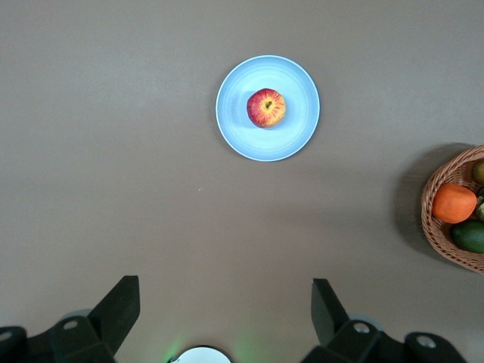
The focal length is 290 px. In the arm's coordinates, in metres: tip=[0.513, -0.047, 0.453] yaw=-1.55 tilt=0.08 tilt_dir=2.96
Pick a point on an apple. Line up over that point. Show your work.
Apple: at (266, 105)
Where the gripper would land: (243, 177)
Gap right in the image ≈ 0.045 m
Gap up in the image ≈ 0.137 m
Image right, in the arm's axes = (cos(yaw), sin(yaw)) = (cos(-1.55), sin(-1.55)) = (0.021, -1.000)
Image up, in the arm's axes = (-sin(yaw), cos(yaw)) = (1.000, 0.021)
Move = gap right · image right + gap up · image up = 0.045 · (0.021, -1.000) + 0.137 · (1.000, 0.021) = (0.138, -0.042) m
New position = tip + move = (0.513, -0.047) + (0.138, -0.042) = (0.651, -0.089) m
Length of the move = √(0.138² + (-0.042)²) = 0.144 m
Lined up already (within 0.02 m)? 0.144 ≥ 0.02, so no
